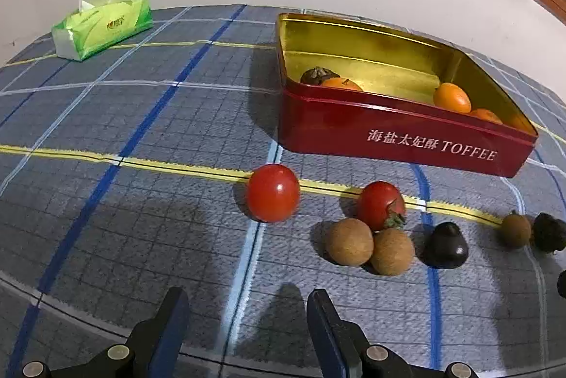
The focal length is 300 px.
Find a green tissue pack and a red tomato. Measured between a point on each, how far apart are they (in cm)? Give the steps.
Green tissue pack: pixel (111, 16), depth ≈ 31.0 cm
Red tomato: pixel (272, 185), depth ≈ 14.7 cm
Offset in the image plane ≈ 32.5 cm
Depth offset = 31.0 - 14.7 = 16.3 cm
Straight-line distance = sqrt(offset in the image plane^2 + depth offset^2) = sqrt(32.5^2 + 16.3^2) = 36.4 cm
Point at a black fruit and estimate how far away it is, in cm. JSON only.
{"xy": [444, 251], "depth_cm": 13.4}
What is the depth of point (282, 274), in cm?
14.6
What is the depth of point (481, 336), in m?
0.12
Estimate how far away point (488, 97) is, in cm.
22.2
